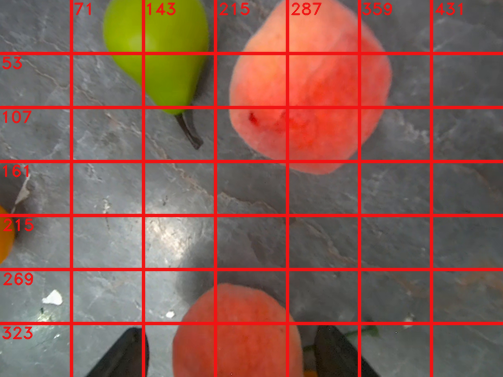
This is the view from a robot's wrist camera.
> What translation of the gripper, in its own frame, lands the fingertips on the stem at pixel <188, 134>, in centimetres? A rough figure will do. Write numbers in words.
Left by one centimetre; up by six centimetres; forward by four centimetres.
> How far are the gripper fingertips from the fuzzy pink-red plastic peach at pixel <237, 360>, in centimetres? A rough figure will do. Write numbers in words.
Two centimetres.
